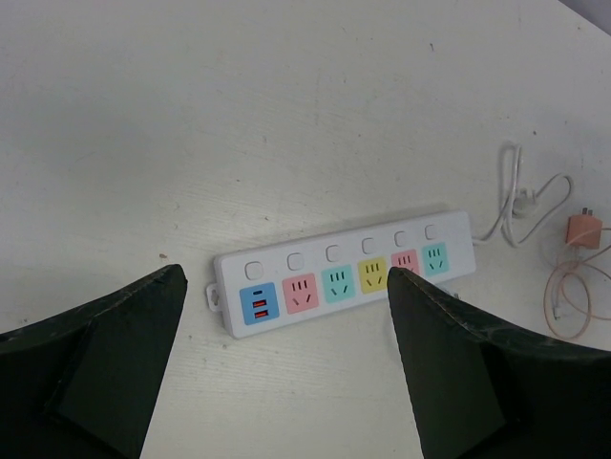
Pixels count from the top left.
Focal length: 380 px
the depth at the point at [143, 163]?
341 millimeters
At what distance from the camera does the point at [365, 236] appear?
391 millimeters
Can you see whether the point at [394, 60] or the point at [32, 170] is farther from the camera?
the point at [394, 60]
Could you estimate how much farther the point at [445, 118] is from the camera than the point at [53, 109]?
158 millimeters
Depth estimate for the point at [362, 307], please.
422 millimeters
Now find how far the point at [365, 236] is from the point at [445, 118].
208 millimeters
If I drew a straight line from the point at [32, 170] to the point at [53, 109], how long would it be?
55 millimeters
